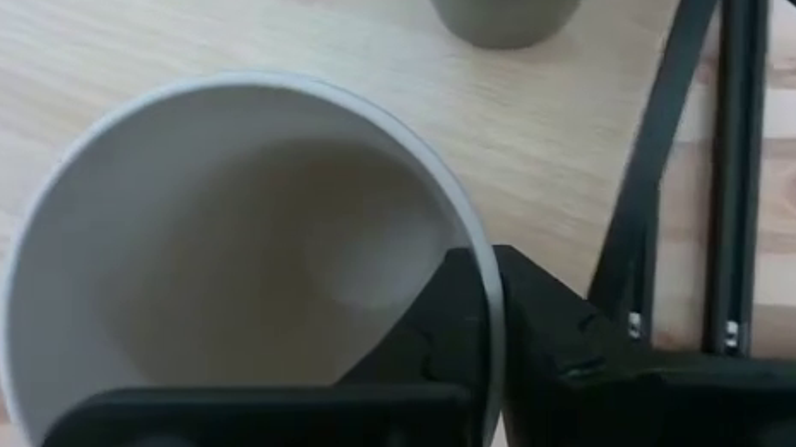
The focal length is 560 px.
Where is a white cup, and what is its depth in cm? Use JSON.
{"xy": [249, 218], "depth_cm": 14.7}
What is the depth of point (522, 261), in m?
0.097
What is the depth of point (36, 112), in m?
0.227
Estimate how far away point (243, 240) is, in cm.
14.9
